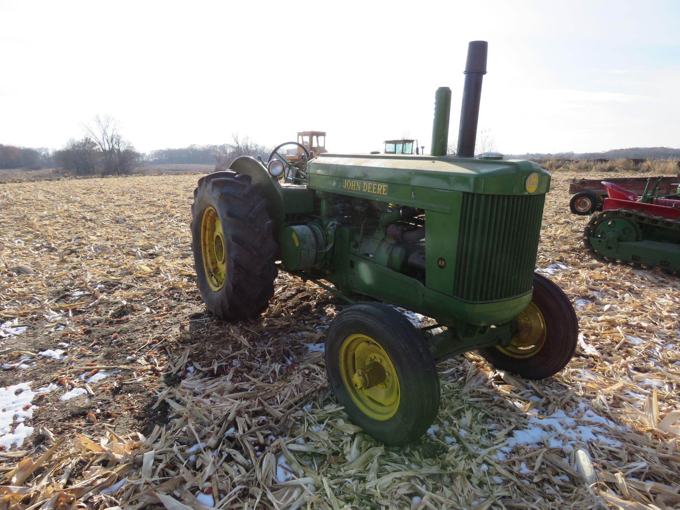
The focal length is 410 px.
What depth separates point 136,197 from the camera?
47.7ft

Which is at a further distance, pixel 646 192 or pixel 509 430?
pixel 646 192

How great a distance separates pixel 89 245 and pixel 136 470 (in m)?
6.15

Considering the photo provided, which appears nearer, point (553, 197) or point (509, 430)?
point (509, 430)

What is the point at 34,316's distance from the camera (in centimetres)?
445

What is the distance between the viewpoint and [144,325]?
4.34m

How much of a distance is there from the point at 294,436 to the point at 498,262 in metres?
1.79

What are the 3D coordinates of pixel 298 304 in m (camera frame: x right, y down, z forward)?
(-0.50, 0.60, 4.88)

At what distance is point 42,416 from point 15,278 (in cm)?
359

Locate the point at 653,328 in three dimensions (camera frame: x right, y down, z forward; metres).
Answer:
(3.40, 0.80, 4.39)

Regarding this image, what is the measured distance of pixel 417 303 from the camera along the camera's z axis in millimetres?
3066

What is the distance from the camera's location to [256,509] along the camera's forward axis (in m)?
2.23

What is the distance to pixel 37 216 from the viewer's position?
9.95m

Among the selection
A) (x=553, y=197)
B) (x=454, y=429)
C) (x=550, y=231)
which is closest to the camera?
(x=454, y=429)

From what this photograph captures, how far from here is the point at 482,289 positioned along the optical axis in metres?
2.68

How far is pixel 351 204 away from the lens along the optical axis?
4012mm

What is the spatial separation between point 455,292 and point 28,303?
4885mm

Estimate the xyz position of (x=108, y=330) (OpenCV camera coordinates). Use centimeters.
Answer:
(-241, 78, 421)

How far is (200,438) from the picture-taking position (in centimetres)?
271

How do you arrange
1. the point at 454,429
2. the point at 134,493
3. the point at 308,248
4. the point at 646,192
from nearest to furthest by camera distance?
the point at 134,493 → the point at 454,429 → the point at 308,248 → the point at 646,192

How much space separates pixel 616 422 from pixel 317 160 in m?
3.38

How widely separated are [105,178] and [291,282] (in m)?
24.3

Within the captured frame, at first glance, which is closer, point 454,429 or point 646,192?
point 454,429
